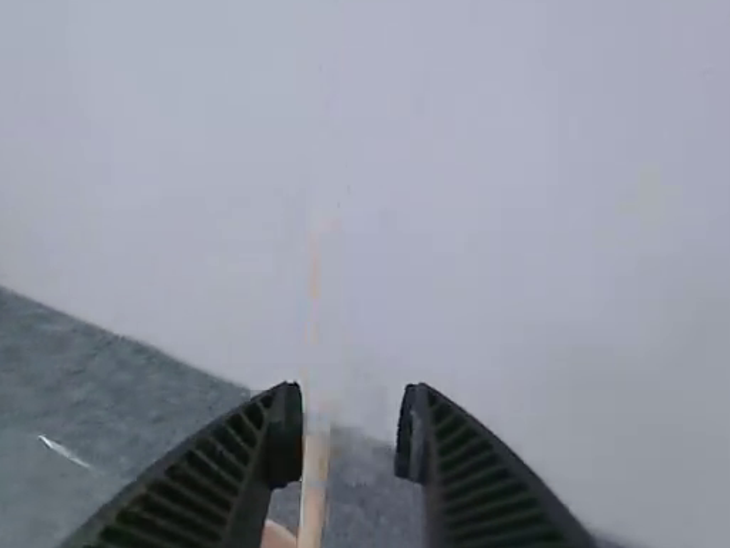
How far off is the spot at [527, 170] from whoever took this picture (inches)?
approximately 12.2 inches
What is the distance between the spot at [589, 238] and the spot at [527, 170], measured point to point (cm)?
approximately 4.6 centimeters
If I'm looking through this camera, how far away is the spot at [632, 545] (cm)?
approximately 41.7 centimeters
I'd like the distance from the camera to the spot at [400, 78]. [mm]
approximately 305 millimeters
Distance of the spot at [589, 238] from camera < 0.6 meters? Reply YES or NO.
YES
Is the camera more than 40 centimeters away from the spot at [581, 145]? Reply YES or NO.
NO
